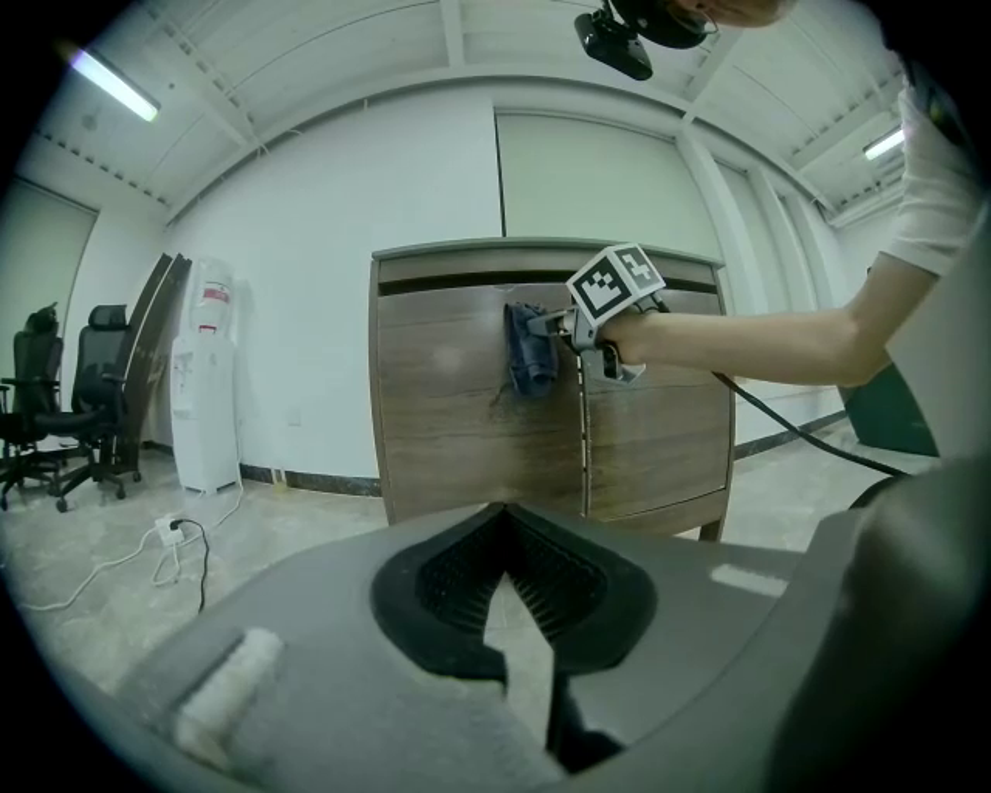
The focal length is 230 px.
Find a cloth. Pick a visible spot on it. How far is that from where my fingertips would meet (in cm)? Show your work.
Where the fingertips would meet: pixel (512, 499), depth ≈ 11.0 cm
Cloth: pixel (530, 344), depth ≈ 36.9 cm
Forward = object depth - fingertip depth = 36.9 - 11.0 = 25.9 cm
Right of the fingertips ≈ 4.6 cm
Down from the fingertips ≈ -13.0 cm
Distance = √(forward² + right² + down²) = √(25.9² + 4.6² + (-13.0)²) = 29.3 cm
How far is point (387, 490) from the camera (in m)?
0.39
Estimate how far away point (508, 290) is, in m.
0.39
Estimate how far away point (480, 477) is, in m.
0.40
